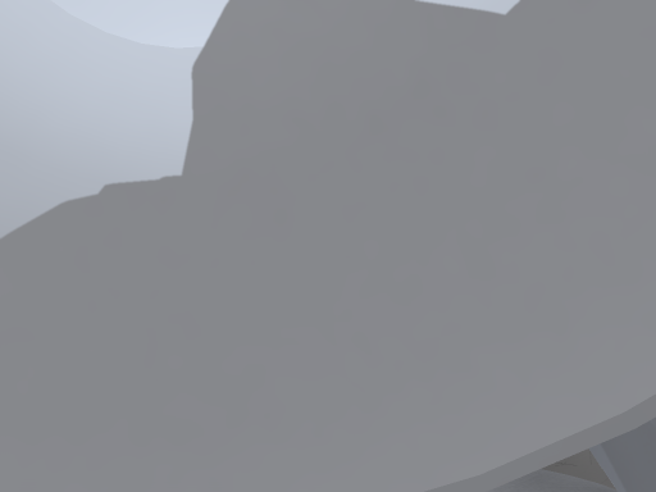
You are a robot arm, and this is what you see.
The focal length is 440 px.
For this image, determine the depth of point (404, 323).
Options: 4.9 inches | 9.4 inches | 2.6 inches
2.6 inches
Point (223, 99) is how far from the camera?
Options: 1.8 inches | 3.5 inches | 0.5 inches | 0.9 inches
3.5 inches
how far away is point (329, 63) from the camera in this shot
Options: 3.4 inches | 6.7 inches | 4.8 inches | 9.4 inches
3.4 inches
